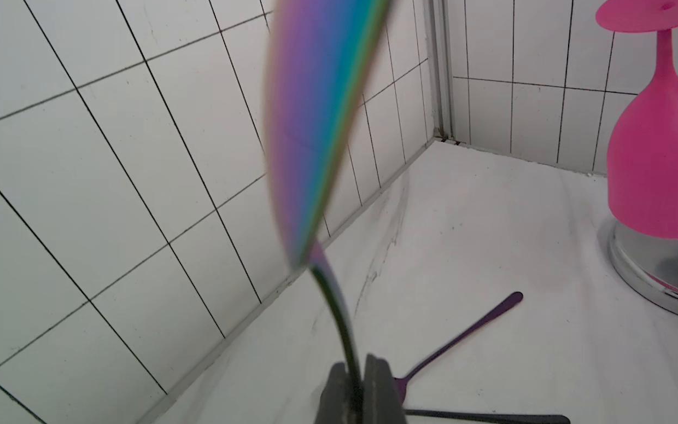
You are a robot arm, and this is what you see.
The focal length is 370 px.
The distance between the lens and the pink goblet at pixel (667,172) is 9.1 in.
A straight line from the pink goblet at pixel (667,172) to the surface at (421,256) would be 10.5 in long.
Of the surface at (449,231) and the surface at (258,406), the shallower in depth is the surface at (258,406).
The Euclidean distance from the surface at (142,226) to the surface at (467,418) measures 13.1 in.
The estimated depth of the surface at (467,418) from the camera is 12.8 in.
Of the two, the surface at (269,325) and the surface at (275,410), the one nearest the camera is the surface at (275,410).
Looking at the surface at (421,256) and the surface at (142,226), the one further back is the surface at (421,256).
